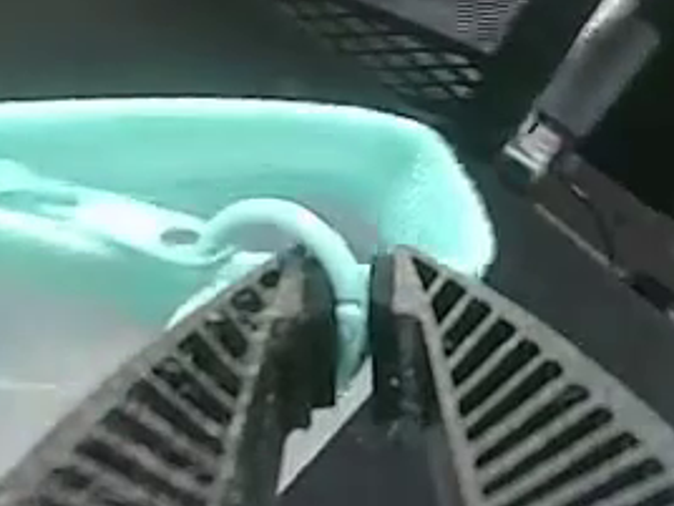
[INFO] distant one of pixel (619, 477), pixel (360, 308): Pixel (360, 308).
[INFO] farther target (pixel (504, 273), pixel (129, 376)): Pixel (504, 273).
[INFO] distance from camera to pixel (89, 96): 0.471 metres.
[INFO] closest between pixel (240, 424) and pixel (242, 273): Pixel (240, 424).
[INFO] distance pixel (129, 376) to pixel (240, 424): 0.013 metres.
